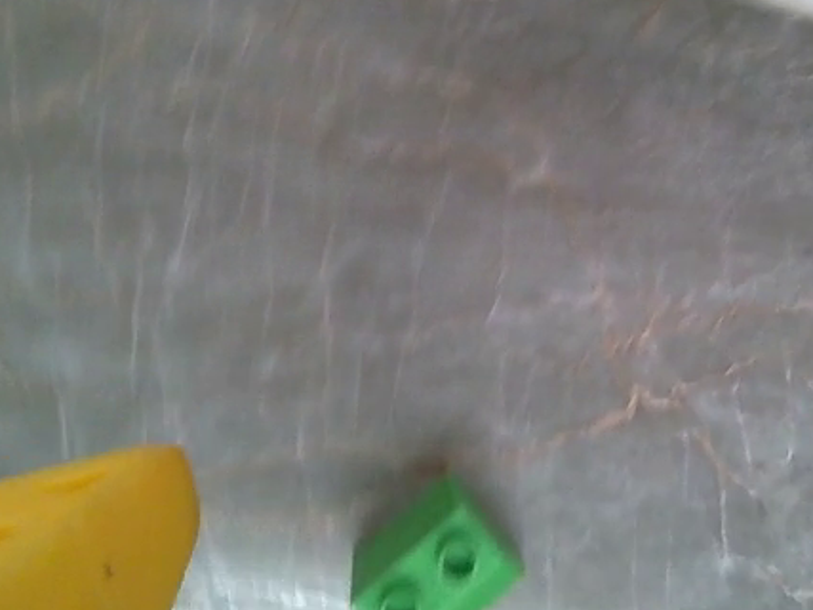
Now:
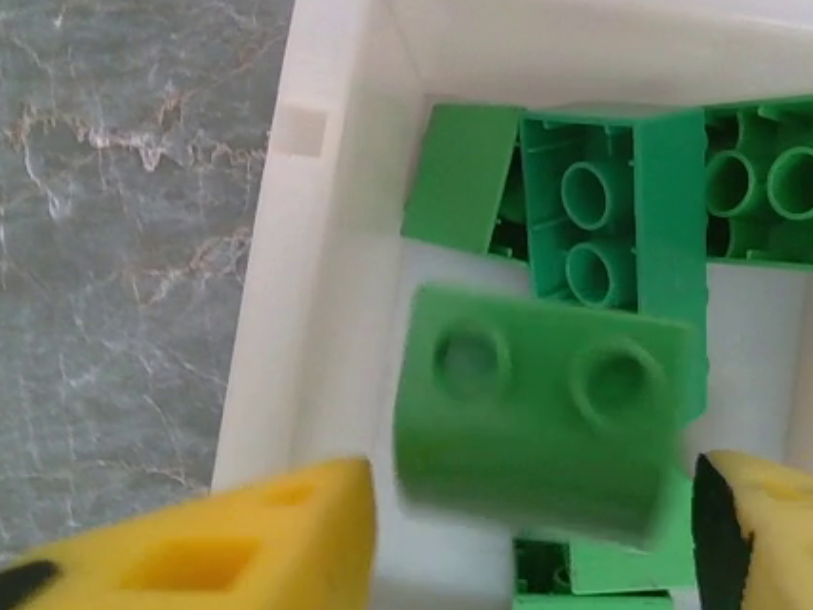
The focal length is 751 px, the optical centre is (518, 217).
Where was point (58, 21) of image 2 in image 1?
out of view
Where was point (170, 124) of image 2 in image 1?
out of view
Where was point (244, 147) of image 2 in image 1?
out of view
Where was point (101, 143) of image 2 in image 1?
out of view
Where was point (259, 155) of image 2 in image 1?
out of view
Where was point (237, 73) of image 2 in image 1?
out of view
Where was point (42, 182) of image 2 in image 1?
out of view
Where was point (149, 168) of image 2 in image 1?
out of view
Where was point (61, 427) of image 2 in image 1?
out of view
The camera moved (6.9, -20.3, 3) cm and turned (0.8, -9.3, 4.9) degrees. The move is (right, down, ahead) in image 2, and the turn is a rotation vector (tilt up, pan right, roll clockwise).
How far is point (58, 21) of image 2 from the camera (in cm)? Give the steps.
Same point in image 1: out of view, so can't triangulate
Depth by eye ≈ 18.5 cm
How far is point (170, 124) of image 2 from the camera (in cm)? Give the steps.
Same point in image 1: out of view, so can't triangulate
Depth by eye ≈ 18.4 cm
